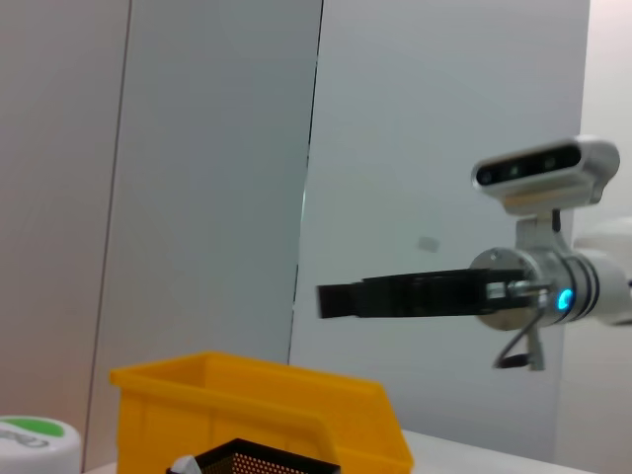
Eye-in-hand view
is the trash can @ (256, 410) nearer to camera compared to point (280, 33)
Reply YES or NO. YES
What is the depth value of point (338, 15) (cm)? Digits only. 95.5
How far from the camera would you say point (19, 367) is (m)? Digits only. 0.503
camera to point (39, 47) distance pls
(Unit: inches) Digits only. 19.7
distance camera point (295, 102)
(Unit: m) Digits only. 0.910
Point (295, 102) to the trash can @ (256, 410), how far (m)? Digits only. 0.585
